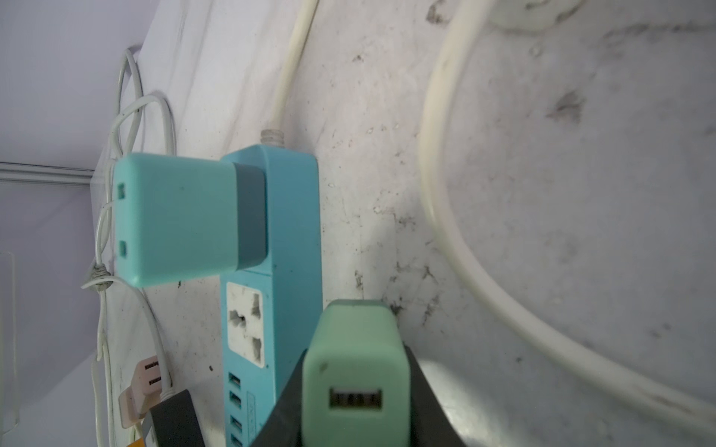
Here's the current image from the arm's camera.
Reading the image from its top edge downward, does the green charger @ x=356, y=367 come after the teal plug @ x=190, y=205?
yes
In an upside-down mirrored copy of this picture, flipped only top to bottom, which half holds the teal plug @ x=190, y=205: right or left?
left
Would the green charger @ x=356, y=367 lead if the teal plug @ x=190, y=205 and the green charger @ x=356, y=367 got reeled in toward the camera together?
yes
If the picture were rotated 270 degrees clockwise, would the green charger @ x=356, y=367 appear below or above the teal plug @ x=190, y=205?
above
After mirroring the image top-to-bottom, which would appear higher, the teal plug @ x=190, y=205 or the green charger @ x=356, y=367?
the green charger
